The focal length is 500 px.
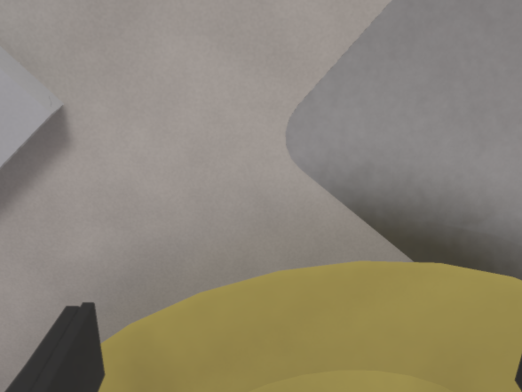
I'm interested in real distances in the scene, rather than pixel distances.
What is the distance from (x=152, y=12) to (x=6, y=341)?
11.2 centimetres

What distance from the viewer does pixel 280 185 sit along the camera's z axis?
139mm

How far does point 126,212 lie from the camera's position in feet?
0.460

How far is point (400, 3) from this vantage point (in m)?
0.120

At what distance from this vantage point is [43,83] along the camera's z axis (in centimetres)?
12.4

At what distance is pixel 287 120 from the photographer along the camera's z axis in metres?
0.131

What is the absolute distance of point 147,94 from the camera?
12.7 centimetres

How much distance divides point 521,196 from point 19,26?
0.466 ft

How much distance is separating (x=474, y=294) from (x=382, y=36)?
7.4cm

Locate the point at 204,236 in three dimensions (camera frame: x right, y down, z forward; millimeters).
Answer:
(-16, 12, 145)

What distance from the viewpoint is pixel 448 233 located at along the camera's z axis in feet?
0.486

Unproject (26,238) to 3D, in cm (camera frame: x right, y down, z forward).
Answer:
(-6.7, 1.2, 14.2)

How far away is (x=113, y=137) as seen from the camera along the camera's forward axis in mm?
131

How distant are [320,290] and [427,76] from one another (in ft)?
0.205

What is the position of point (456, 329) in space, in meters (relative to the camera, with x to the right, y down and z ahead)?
(0.059, 0.040, 0.147)

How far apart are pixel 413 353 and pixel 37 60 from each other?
0.137 m

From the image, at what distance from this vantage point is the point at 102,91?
0.126 m

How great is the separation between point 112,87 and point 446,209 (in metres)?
0.099
